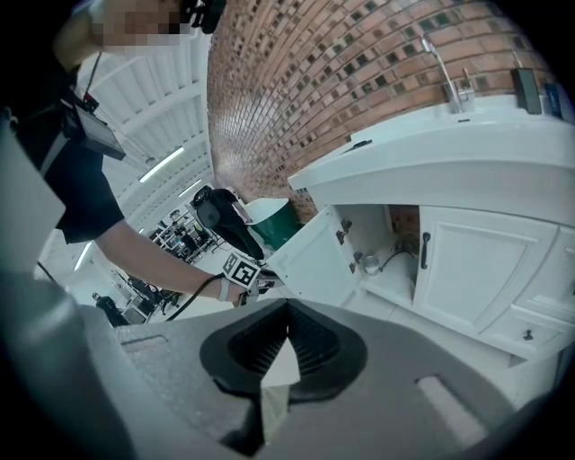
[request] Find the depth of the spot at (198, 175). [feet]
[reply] 15.9 ft
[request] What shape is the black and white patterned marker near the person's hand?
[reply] The marker is square.
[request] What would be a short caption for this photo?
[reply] Person beside a white sink cabinet with an open door
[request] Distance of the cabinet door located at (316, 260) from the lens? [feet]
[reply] 1.5 ft
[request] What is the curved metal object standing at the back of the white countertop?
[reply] It is a faucet.
